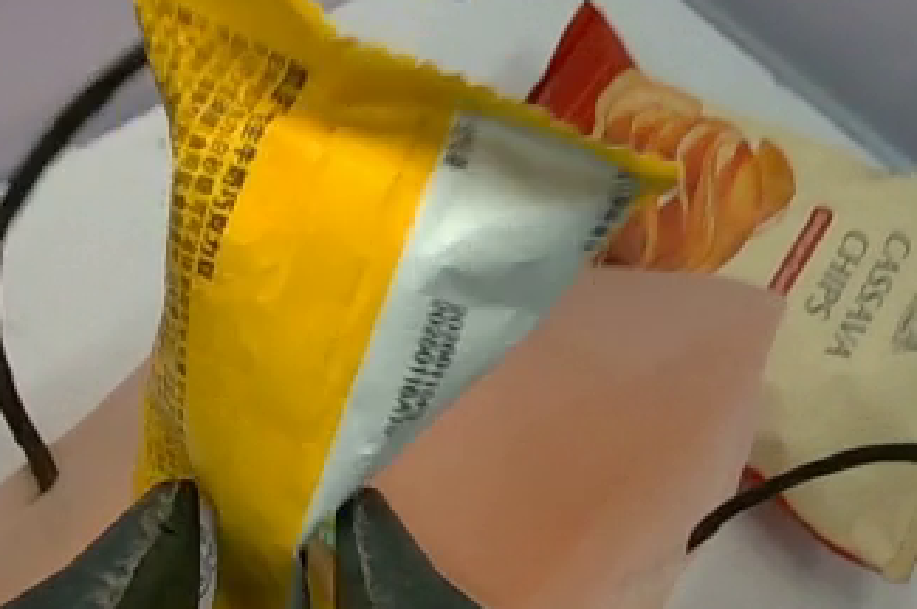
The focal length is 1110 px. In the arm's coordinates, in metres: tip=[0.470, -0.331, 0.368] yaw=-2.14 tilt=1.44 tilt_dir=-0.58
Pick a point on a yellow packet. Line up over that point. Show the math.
Yellow packet: at (300, 322)
Where the gripper would land: (263, 510)
Offset right in the picture ≈ 0.001 m
Offset up in the picture ≈ 0.006 m
Picture right, in the arm's axes = (cos(yaw), sin(yaw)) = (cos(-2.14), sin(-2.14)) = (-0.539, -0.842)
Picture up, in the arm's axes = (-sin(yaw), cos(yaw)) = (0.842, -0.539)
Move = offset right × picture right + offset up × picture up = 0.001 × (-0.539, -0.842) + 0.006 × (0.842, -0.539) = (0.005, -0.004) m
Target = tip + move = (0.470, -0.331) + (0.005, -0.004) = (0.475, -0.335) m
Distance to move = √(0.005² + (-0.004)²) = 0.006 m
Already lined up (within 0.02 m)? 0.006 < 0.02, so yes
